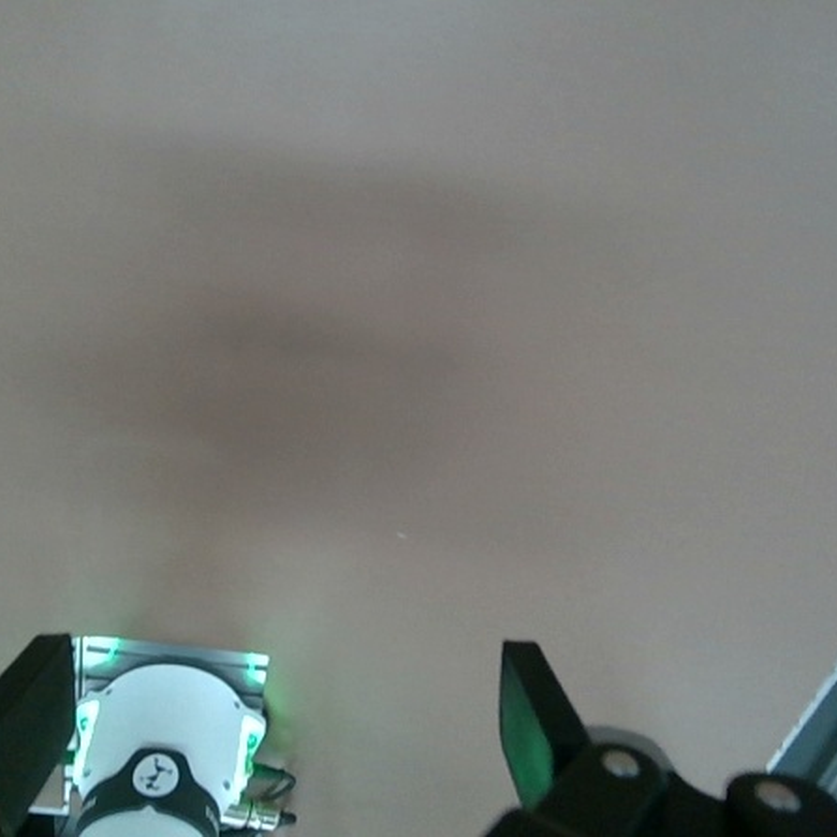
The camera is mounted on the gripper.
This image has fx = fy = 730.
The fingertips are 40 cm off the tabletop.
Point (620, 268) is 0 cm above the tabletop.
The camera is 52 cm above the tabletop.
